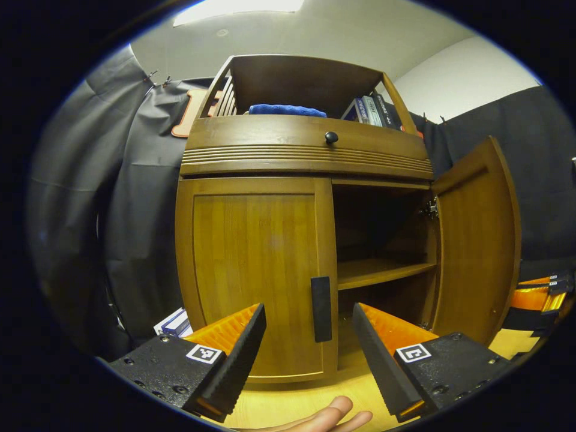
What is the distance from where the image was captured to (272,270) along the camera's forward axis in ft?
0.927

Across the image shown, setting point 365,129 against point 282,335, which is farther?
point 365,129

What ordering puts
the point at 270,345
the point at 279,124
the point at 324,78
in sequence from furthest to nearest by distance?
the point at 324,78, the point at 279,124, the point at 270,345

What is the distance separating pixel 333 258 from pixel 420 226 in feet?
0.895

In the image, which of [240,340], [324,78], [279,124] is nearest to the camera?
[240,340]

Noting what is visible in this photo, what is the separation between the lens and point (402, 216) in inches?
18.25

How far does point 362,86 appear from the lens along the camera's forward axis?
1.807 ft

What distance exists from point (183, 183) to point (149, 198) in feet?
1.263

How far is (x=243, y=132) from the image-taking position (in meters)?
0.308

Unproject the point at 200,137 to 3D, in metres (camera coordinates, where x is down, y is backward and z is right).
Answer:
(-0.162, -0.297, -0.163)

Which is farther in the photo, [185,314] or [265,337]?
[185,314]

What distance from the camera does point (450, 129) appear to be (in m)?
0.817

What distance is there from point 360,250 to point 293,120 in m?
0.531

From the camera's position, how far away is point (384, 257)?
553 mm

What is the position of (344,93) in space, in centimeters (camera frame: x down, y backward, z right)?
(-56.9, -60.3, 20.9)

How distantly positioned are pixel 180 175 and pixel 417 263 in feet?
1.813

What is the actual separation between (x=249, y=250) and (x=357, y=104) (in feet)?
1.998

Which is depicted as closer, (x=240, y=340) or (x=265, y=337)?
(x=240, y=340)

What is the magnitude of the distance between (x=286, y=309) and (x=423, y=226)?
374 millimetres

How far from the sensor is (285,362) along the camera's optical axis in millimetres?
259

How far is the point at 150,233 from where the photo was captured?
51.6cm

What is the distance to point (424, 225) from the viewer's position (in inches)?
14.65

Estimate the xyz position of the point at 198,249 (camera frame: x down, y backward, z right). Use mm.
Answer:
(59, -272, -141)
